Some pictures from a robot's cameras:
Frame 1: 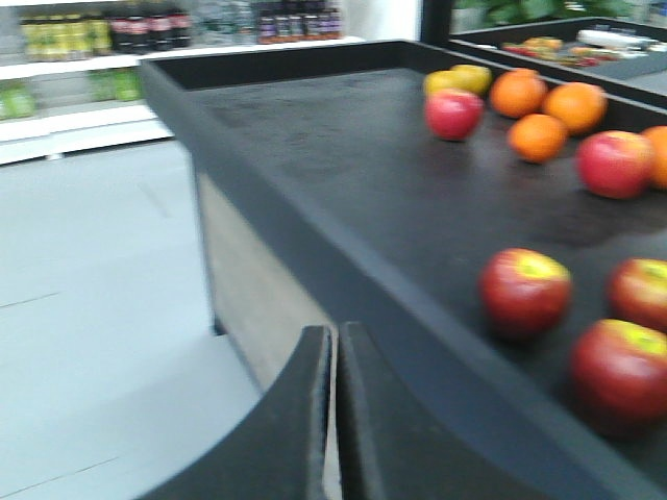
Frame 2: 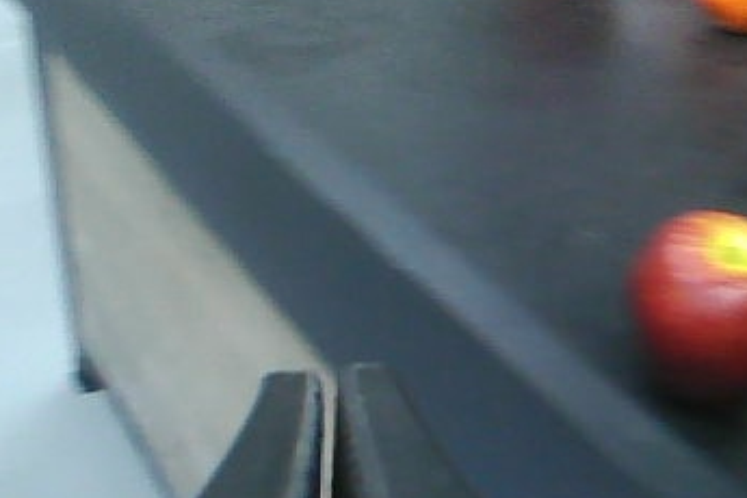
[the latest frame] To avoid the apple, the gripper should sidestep left.
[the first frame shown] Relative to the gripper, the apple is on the right.
